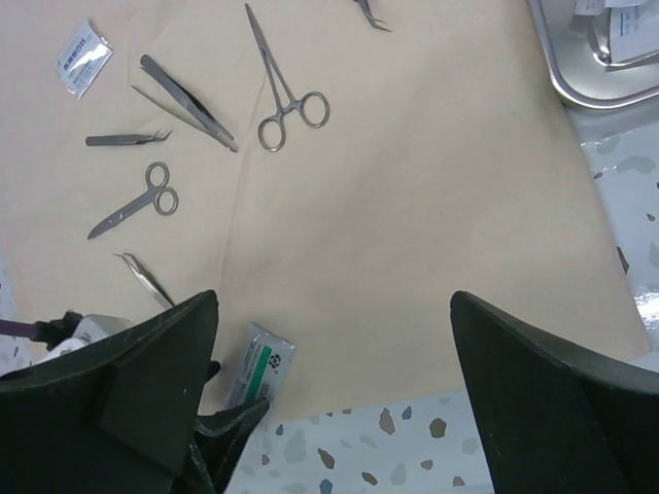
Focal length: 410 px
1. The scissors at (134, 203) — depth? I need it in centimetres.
40.5 cm or so.
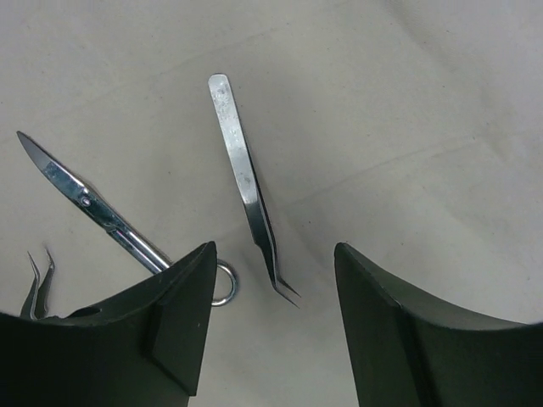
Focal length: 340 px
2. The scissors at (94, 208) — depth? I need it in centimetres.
17.0 cm or so.
